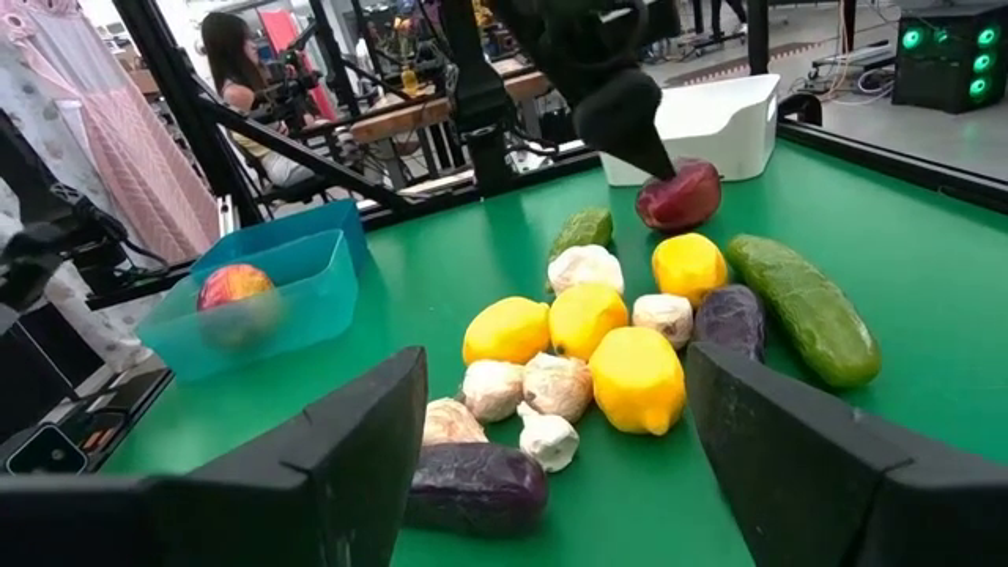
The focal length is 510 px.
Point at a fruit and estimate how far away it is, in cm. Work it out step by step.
Location: (681, 194)
Endpoints: (644, 222), (717, 175)
Apparent span = √((717 - 644)² + (222 - 175)²) = 87 px
Actual span ≈ 7.9 cm
Depth = focal length · actual span / apparent span = 510 · 7.9 / 87 = 46.3 cm
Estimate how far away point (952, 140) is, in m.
2.809
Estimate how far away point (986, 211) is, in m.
0.392
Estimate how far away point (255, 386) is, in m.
0.470
